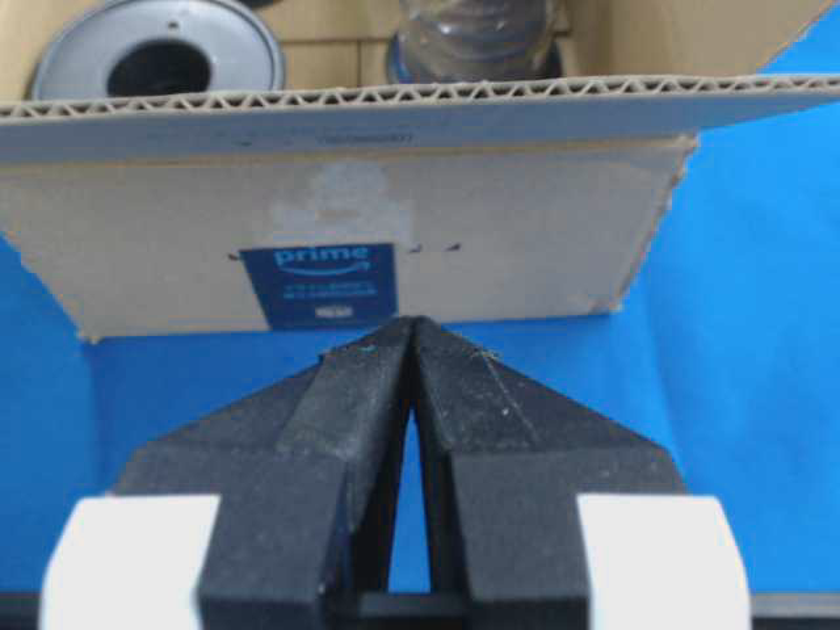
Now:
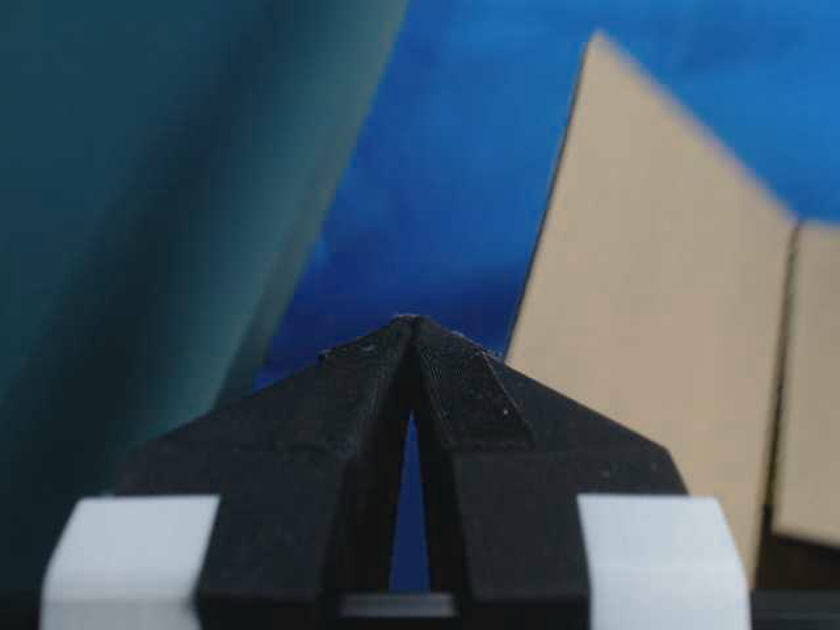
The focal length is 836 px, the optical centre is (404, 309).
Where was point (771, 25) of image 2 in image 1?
out of view
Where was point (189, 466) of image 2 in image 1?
on the gripper
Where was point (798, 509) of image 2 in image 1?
out of view
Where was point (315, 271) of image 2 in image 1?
out of view
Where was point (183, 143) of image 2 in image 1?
out of view
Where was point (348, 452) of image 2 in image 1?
on the gripper
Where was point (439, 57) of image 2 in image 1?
out of view
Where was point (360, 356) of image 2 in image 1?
on the gripper
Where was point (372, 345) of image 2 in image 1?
on the gripper
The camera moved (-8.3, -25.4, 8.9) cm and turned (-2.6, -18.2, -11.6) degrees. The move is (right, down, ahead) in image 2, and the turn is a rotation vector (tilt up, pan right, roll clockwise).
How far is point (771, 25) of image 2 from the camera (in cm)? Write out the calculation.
In image 1: out of view, so can't triangulate
Depth: about 45.5 cm
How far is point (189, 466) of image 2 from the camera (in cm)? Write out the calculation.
In image 1: it moves with the camera, so can't triangulate
Depth: about 7.6 cm
